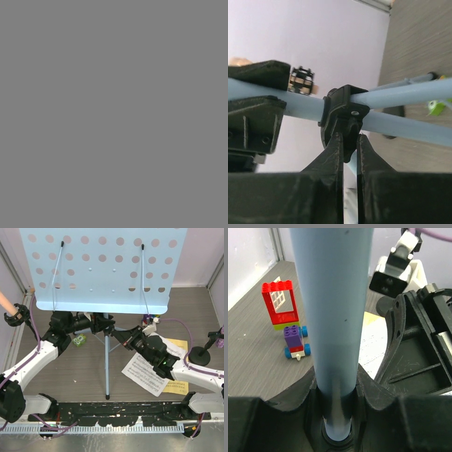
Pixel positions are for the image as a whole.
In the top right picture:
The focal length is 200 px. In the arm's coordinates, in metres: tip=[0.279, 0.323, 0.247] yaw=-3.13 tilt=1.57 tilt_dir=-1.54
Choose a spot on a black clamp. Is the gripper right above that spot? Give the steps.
Black clamp: at (343, 110)
Where the gripper would land: (351, 138)
Error right in the picture ≈ 0.013 m (as if seen from straight overhead; perspective puts the point's pixel left of the landing spot)
Error up in the picture ≈ 0.014 m
Picture right, in the arm's axes = (cos(yaw), sin(yaw)) = (cos(-3.13), sin(-3.13)) = (-1.000, -0.012)
Picture up, in the arm's axes = (-sin(yaw), cos(yaw)) = (0.012, -1.000)
Move = error right · picture right + error up · picture up = 0.013 · (-1.000, -0.012) + 0.014 · (0.012, -1.000) = (-0.013, -0.014) m
Goal = tip + move = (0.279, 0.323) + (-0.013, -0.014) = (0.266, 0.309) m
Length of the move = √((-0.013)² + (-0.014)²) = 0.019 m
Lined up (within 0.02 m)? 0.019 < 0.02, so yes
